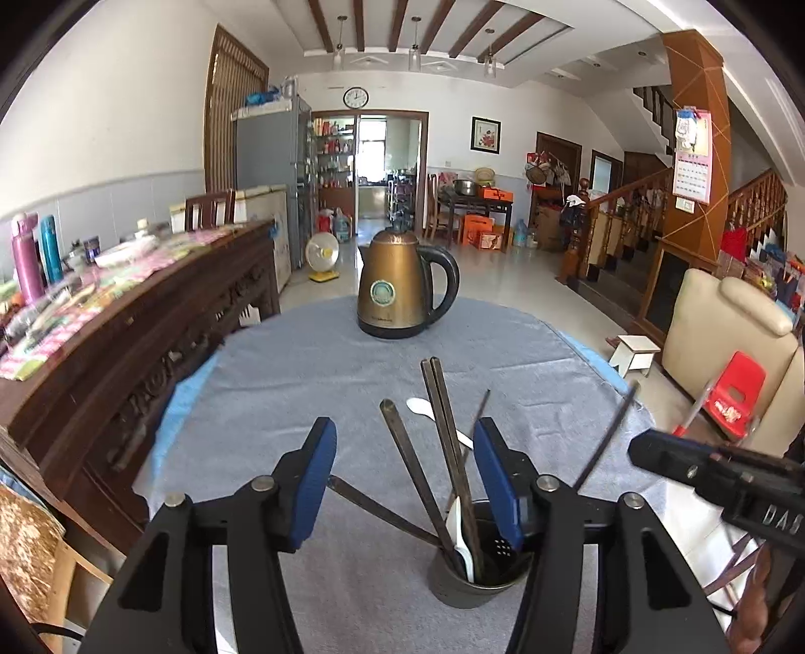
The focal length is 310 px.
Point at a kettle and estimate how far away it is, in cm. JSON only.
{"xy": [395, 294], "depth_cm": 60.7}
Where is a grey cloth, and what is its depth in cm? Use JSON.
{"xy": [358, 593], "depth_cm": 22.6}
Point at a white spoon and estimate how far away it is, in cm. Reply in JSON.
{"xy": [417, 405], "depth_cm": 47.1}
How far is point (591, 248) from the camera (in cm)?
277.2
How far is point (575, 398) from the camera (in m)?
0.494
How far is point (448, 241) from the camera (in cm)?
425.7
